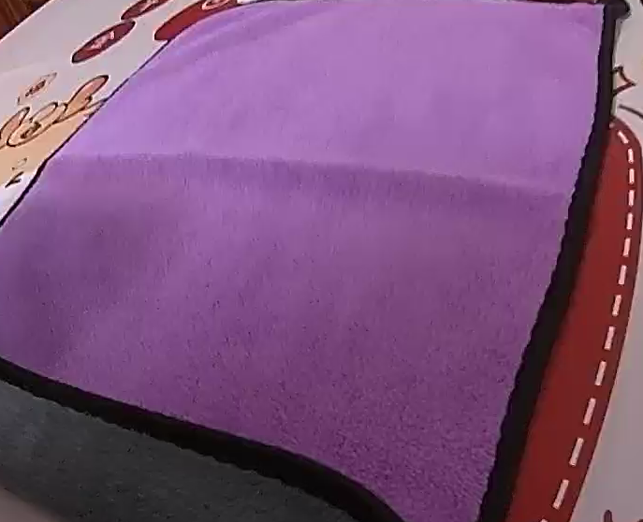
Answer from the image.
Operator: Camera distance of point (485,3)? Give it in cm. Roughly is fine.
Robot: The camera is separated from point (485,3) by 31 centimetres.
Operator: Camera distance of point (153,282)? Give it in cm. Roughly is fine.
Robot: The camera is separated from point (153,282) by 22 centimetres.
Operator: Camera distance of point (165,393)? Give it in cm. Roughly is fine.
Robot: The camera is separated from point (165,393) by 18 centimetres.
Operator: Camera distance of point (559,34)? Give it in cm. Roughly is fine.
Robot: The camera is separated from point (559,34) by 27 centimetres.
